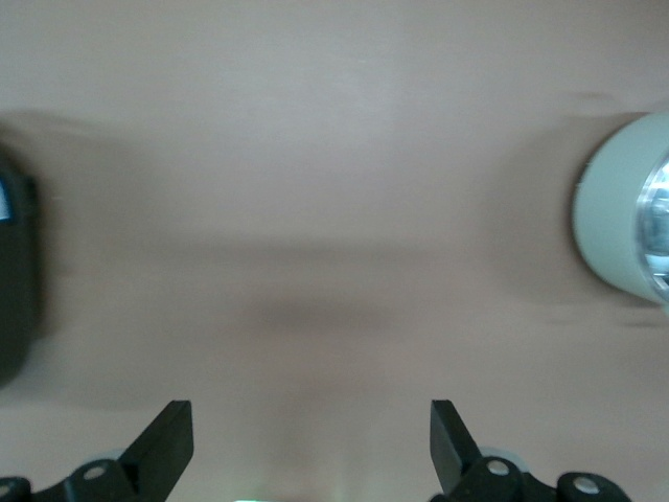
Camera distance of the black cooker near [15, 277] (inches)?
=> 19.5
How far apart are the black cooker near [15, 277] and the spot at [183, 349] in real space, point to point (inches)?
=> 8.9
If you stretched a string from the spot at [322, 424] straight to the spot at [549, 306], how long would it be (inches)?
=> 15.1
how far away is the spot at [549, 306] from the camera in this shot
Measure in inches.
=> 23.3
